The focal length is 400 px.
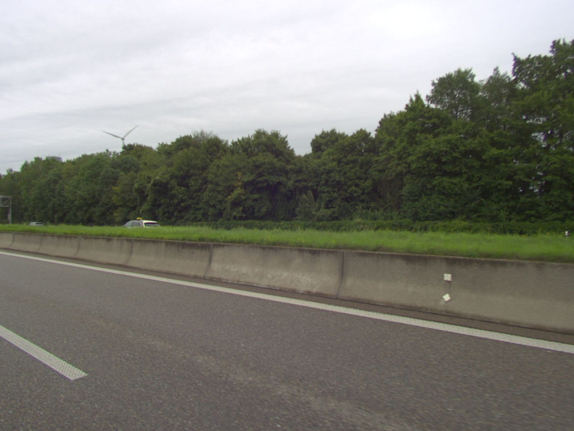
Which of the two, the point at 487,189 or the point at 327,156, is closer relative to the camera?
the point at 487,189

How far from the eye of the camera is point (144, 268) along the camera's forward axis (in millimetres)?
10492

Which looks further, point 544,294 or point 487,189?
point 487,189

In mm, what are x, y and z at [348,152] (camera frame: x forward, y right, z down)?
(46056, 6983, -7070)

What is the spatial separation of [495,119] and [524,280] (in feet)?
113

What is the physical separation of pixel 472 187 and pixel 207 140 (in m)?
51.5

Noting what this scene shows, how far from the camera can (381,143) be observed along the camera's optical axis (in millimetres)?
45053

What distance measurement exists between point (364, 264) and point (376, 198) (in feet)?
127

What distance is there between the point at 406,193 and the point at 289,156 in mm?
22583

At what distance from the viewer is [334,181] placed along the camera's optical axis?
44.7 metres

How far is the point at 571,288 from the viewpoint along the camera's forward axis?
16.6ft

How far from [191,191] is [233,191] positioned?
7.24 metres

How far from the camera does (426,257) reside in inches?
241

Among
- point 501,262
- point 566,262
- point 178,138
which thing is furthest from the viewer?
point 178,138

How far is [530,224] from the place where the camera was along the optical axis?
102 ft

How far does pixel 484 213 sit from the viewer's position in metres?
33.8

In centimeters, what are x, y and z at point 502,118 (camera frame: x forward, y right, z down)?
(3501, 1833, -804)

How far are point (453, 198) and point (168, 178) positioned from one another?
4155 cm

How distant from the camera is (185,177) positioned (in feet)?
196

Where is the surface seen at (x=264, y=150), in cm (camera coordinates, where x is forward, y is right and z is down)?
(5522, -315, -877)

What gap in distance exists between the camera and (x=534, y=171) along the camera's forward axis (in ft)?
103

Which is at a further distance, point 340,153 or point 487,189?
point 340,153

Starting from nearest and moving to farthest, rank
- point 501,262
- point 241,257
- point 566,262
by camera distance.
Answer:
point 566,262 → point 501,262 → point 241,257
